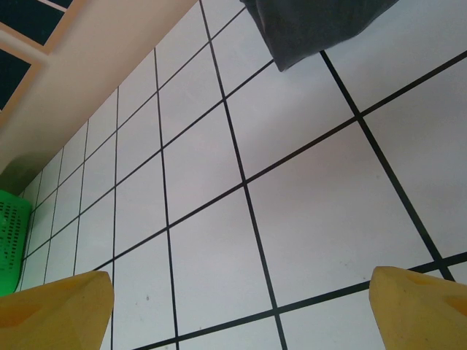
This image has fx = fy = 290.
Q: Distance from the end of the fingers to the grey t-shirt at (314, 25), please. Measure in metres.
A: 0.193 m
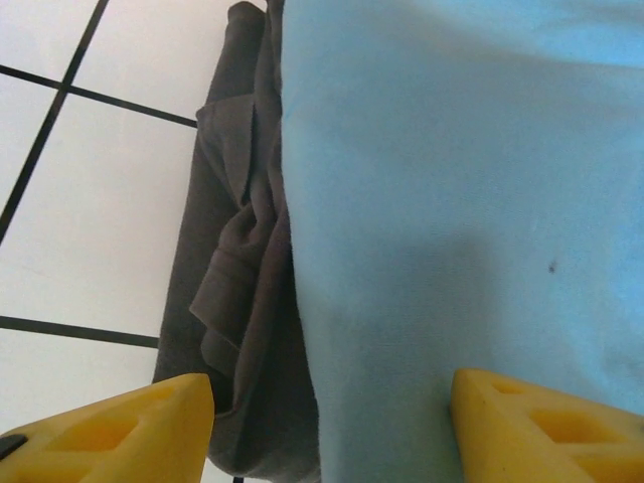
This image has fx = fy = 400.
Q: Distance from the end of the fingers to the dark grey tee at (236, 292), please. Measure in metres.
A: 0.048 m
